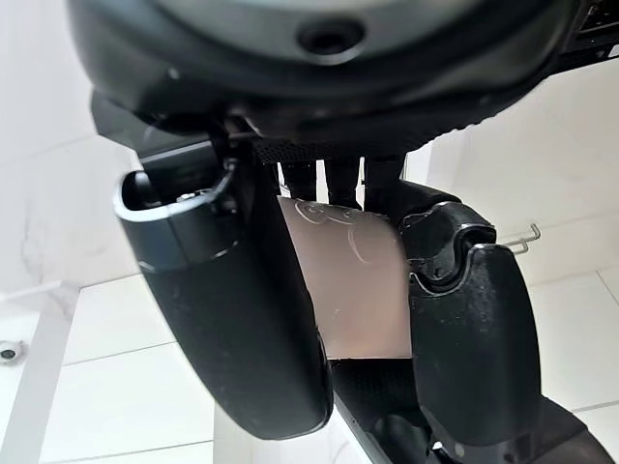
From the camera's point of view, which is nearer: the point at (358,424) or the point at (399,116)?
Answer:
the point at (399,116)
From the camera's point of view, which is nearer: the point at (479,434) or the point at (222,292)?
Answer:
the point at (222,292)
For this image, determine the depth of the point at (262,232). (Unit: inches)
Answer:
2.7 in
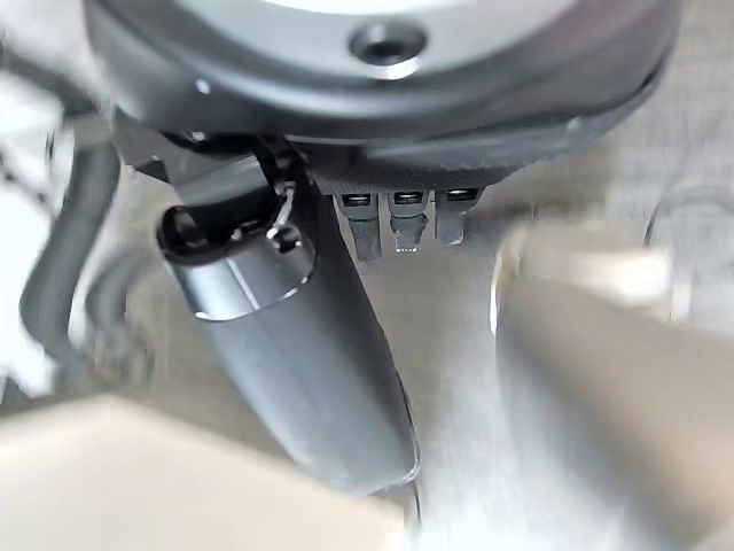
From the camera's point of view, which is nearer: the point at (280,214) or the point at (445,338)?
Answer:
the point at (280,214)
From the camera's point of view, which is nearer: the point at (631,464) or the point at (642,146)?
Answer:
the point at (631,464)
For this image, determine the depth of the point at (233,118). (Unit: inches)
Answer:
2.1 in
